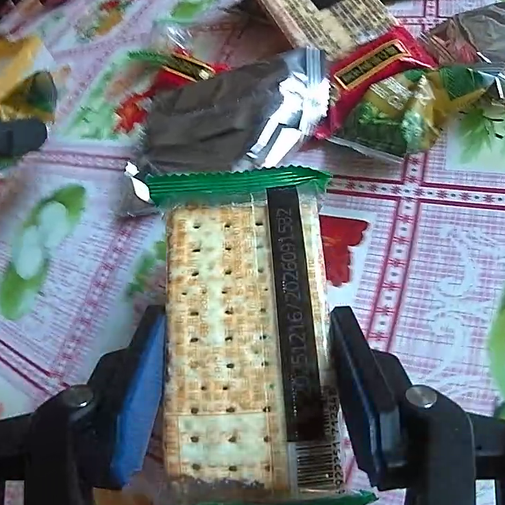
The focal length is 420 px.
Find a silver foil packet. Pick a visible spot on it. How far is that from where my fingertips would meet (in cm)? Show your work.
Where the fingertips would meet: at (252, 322), depth ≈ 12.9 cm
Silver foil packet: at (244, 118), depth ≈ 18.0 cm
Forward = object depth − fingertip depth = 18.0 − 12.9 = 5.1 cm
Right of the fingertips ≈ -0.3 cm
Down from the fingertips ≈ -7.4 cm
Total distance = √(forward² + right² + down²) = √(5.1² + (-0.3)² + (-7.4)²) = 9.0 cm
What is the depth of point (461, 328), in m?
0.124
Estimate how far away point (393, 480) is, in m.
0.064
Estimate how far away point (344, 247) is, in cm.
15.8
